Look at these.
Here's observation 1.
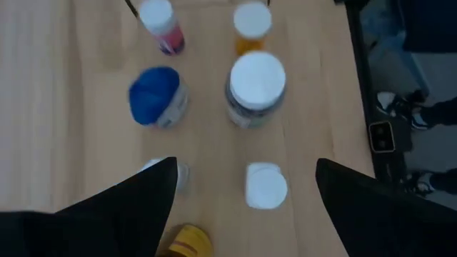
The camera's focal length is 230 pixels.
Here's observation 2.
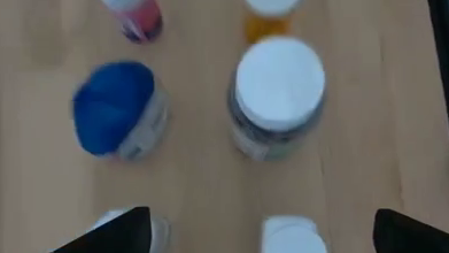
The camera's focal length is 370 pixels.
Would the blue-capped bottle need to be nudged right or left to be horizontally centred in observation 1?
right
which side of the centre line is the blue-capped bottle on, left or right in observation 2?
left
